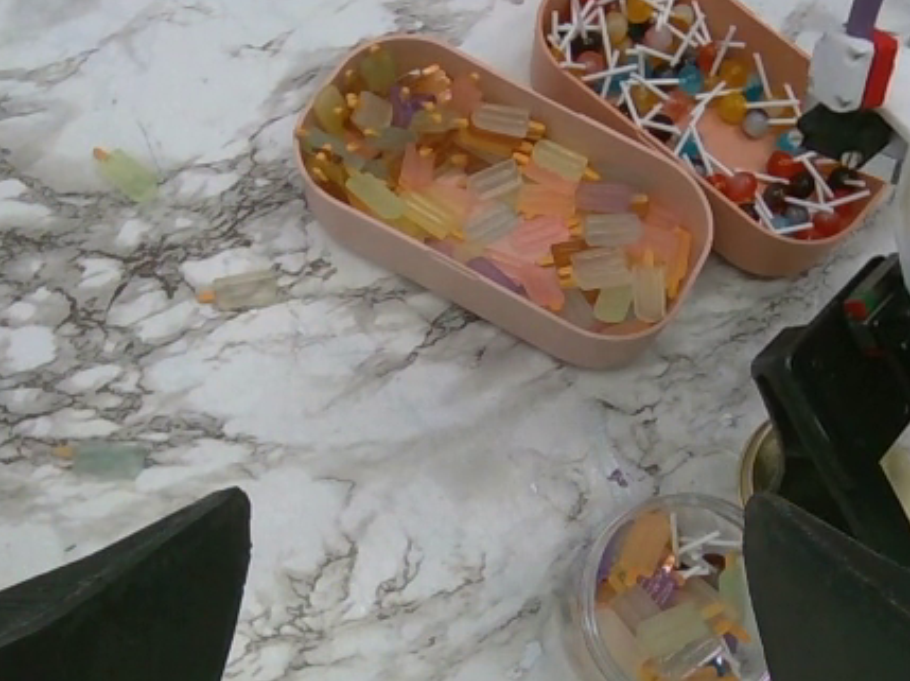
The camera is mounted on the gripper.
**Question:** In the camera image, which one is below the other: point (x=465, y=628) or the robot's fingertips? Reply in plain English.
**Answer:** In the camera image, point (x=465, y=628) is below the robot's fingertips.

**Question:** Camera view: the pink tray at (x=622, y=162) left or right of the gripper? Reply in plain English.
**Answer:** Looks like right.

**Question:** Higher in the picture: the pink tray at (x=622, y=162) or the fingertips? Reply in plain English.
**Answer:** In the picture, the pink tray at (x=622, y=162) appears higher than the fingertips.

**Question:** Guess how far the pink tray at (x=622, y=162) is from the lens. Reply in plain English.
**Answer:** Maybe 398 mm.

